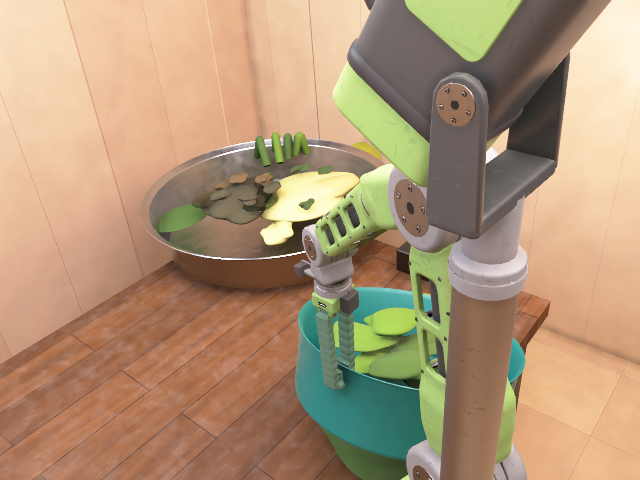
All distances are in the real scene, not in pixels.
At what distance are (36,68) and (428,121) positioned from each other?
238.1cm

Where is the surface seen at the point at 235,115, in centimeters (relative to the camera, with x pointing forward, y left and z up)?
(324.6, 47.0, 69.2)

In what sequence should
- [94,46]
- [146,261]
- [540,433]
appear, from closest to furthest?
[540,433], [94,46], [146,261]

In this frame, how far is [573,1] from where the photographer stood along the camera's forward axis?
29.0cm

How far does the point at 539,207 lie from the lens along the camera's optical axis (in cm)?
251.7

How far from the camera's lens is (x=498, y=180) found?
1.353ft

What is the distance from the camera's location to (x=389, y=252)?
2156 mm

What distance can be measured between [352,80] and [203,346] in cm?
150.9

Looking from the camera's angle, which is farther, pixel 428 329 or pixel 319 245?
pixel 319 245

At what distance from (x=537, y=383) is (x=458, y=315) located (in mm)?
2278

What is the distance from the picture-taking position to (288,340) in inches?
70.46

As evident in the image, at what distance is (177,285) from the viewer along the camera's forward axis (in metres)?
2.075

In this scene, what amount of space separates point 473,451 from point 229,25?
2883 millimetres

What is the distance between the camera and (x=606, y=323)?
2569mm

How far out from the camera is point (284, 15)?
9.602ft

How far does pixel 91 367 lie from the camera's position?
175.1 cm

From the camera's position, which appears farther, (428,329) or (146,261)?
(146,261)

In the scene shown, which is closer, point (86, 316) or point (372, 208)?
point (372, 208)

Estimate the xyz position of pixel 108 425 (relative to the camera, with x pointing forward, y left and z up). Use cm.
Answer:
(155.7, 56.4, -49.5)

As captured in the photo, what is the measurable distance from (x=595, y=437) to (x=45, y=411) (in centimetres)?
196.0

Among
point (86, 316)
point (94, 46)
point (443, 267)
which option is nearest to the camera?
point (443, 267)

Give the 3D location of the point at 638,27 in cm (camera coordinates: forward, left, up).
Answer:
(197.3, -107.6, 71.8)

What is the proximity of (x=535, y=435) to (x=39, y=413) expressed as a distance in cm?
177.9
